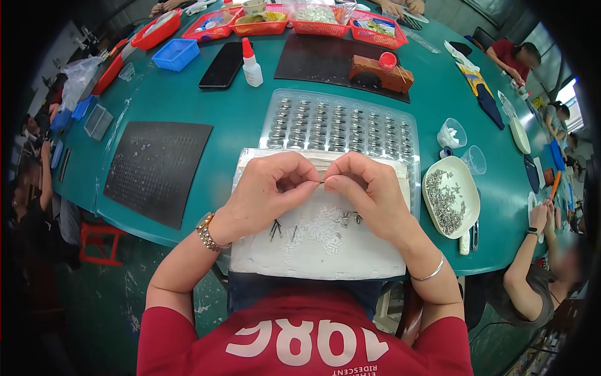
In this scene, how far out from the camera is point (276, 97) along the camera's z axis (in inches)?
11.87

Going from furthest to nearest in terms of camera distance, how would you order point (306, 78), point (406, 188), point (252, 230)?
point (306, 78), point (406, 188), point (252, 230)

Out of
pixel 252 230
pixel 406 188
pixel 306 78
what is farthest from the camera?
pixel 306 78

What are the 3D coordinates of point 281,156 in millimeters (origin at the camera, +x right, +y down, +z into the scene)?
(-25, -50, 204)

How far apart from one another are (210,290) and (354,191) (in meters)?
1.105

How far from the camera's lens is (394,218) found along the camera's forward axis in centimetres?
19.9

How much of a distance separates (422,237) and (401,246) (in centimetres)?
3.3

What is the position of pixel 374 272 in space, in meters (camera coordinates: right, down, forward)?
(0.100, 0.100, 0.248)

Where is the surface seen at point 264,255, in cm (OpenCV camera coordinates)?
(-5.4, 7.1, 24.9)

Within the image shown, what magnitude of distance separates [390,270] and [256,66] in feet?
1.370

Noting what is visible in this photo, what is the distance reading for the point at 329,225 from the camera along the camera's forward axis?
0.255 m

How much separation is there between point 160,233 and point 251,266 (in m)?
0.194

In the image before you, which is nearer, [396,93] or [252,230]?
[252,230]

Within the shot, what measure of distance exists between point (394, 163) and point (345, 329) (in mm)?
256

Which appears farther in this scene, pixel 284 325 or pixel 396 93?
pixel 396 93

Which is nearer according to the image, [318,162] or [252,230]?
[252,230]

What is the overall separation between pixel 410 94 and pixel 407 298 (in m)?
0.458

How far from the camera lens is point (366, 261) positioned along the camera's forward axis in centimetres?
24.9

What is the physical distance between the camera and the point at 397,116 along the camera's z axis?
0.300 meters

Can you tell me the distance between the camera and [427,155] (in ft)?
1.092

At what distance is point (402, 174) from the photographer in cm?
27.2

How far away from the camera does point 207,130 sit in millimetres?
312

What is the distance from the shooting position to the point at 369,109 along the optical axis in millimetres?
300
